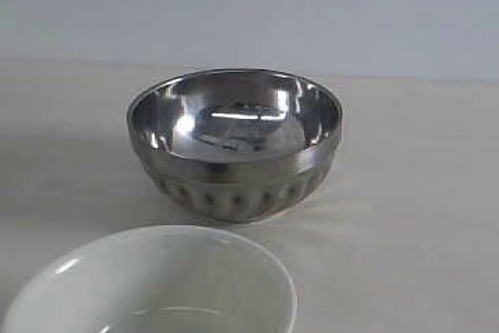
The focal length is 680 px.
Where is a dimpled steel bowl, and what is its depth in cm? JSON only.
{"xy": [235, 140], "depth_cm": 47.9}
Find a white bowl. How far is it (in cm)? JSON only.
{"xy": [151, 330], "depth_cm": 36.6}
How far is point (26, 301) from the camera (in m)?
0.309
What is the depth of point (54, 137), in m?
0.549
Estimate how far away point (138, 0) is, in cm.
63.4
